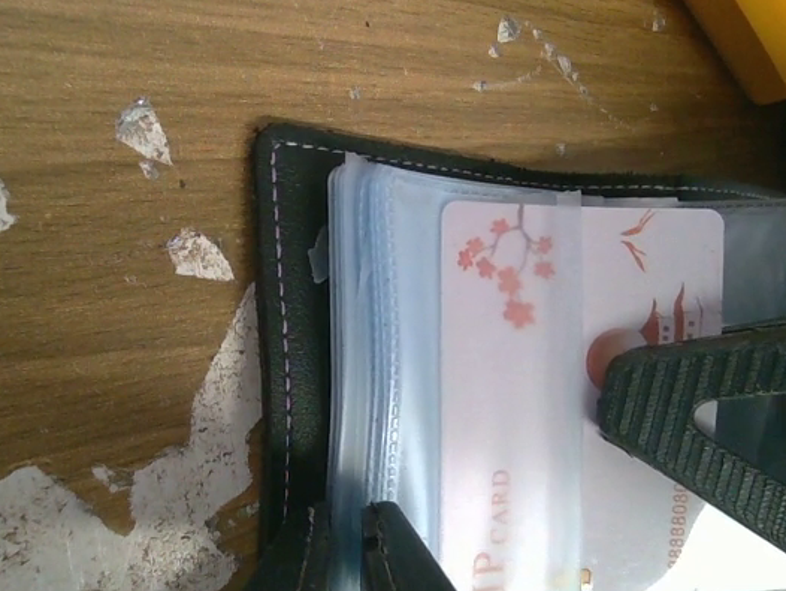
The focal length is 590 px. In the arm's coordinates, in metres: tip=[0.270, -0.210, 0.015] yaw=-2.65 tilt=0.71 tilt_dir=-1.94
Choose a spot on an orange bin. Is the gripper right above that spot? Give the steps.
Orange bin: pixel (758, 12)
Going straight down, the gripper lands at: (344, 542)
Offset right in the picture ≈ 0.102 m
Offset up in the picture ≈ 0.105 m
Picture right, in the arm's axes = (cos(yaw), sin(yaw)) = (cos(-2.65), sin(-2.65)) = (-0.882, -0.472)
Picture up, in the arm's axes = (-sin(yaw), cos(yaw)) = (0.472, -0.882)
Move = offset right × picture right + offset up × picture up = 0.102 × (-0.882, -0.472) + 0.105 × (0.472, -0.882) = (-0.040, -0.141) m
Goal = tip + move = (0.270, -0.210) + (-0.040, -0.141) = (0.230, -0.351) m
Length of the move = √((-0.040)² + (-0.141)²) = 0.147 m
Lined up (within 0.02 m)? 0.147 ≥ 0.02, so no
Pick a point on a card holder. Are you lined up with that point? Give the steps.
Card holder: pixel (298, 157)
Going straight down, the gripper lands at: (344, 542)
Offset right in the picture ≈ -0.006 m
Offset up in the picture ≈ 0.063 m
Picture right, in the arm's axes = (cos(yaw), sin(yaw)) = (cos(-2.65), sin(-2.65)) = (-0.882, -0.472)
Picture up, in the arm's axes = (-sin(yaw), cos(yaw)) = (0.472, -0.882)
Move = offset right × picture right + offset up × picture up = -0.006 × (-0.882, -0.472) + 0.063 × (0.472, -0.882) = (0.035, -0.053) m
Goal = tip + move = (0.270, -0.210) + (0.035, -0.053) = (0.305, -0.263) m
Length of the move = √(0.035² + (-0.053)²) = 0.064 m
Lined up (within 0.02 m)? 0.064 ≥ 0.02, so no
